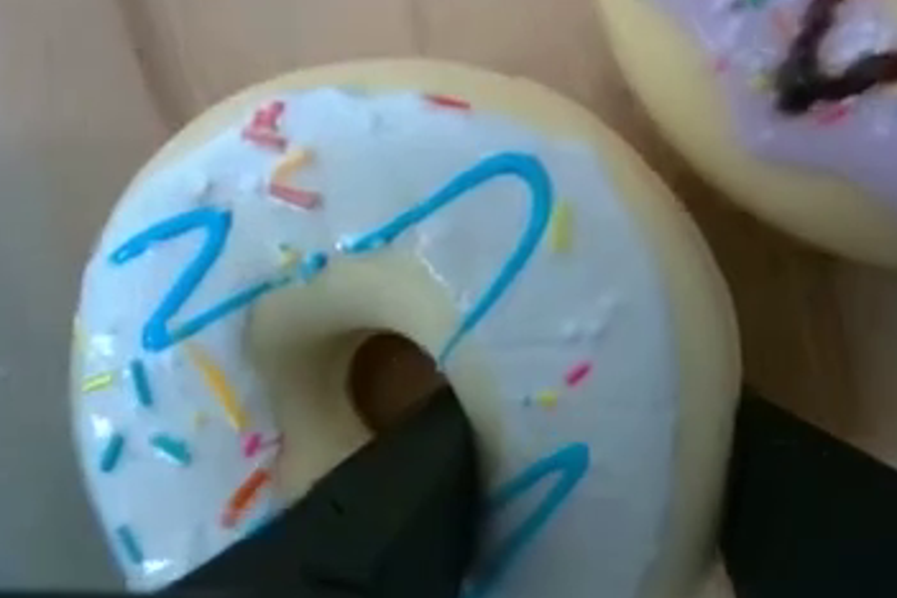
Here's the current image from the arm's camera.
the sprinkled doughnut at pixel (399, 198) side-to-side offset from the gripper axis	Left by 2.2 cm.
Wrist-cam up/down from the gripper axis toward the sprinkled doughnut at pixel (399, 198)	Up.
